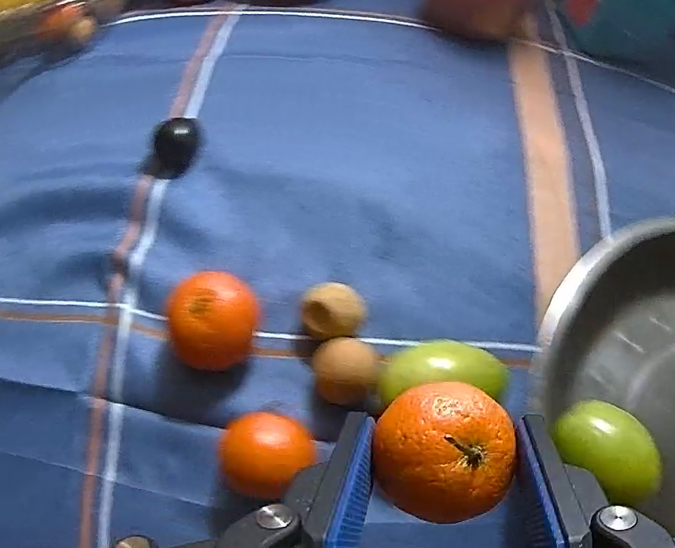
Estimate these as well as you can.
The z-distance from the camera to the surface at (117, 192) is 23.8 centimeters.
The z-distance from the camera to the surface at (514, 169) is 24.4 centimeters.
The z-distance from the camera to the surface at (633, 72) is 29.7 centimeters.
